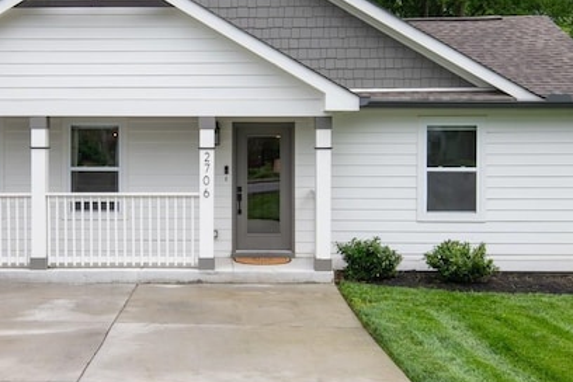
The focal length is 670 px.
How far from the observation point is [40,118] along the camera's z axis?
9364 mm

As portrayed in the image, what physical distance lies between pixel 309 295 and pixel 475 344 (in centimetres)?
265

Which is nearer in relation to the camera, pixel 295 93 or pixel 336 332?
pixel 336 332

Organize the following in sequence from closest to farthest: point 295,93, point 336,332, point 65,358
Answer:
point 65,358
point 336,332
point 295,93

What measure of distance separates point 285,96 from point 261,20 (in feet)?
7.57

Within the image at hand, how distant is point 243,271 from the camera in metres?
9.81

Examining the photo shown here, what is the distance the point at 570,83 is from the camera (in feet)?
36.5

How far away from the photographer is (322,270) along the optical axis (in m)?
9.89

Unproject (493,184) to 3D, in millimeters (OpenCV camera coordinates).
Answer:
(3229, -108, 10905)

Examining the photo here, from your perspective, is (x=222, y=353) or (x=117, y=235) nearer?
(x=222, y=353)

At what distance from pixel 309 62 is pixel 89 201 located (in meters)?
4.24

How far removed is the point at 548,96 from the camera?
10524mm

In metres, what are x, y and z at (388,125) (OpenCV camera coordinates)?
(1.60, -1.04, 10.80)

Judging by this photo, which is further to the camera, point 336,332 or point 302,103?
point 302,103

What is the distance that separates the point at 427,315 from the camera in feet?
26.4

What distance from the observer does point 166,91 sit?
951 centimetres

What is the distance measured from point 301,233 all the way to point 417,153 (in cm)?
223

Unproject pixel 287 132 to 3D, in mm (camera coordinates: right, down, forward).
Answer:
(6, -960, 11086)

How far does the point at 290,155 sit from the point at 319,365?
5.41 meters

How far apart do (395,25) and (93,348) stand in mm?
7059

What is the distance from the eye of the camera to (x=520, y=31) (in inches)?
528

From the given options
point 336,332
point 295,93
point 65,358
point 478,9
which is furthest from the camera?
point 478,9

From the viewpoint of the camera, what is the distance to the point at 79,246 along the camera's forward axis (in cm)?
1045
